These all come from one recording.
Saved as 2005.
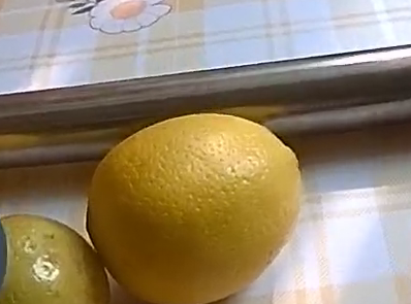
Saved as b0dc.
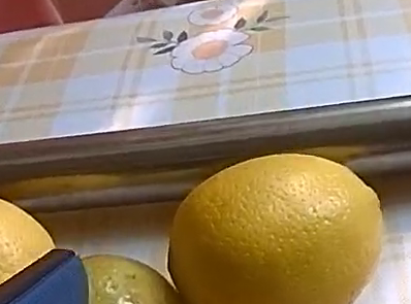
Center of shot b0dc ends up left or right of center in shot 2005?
left
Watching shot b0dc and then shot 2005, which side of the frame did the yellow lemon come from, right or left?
right
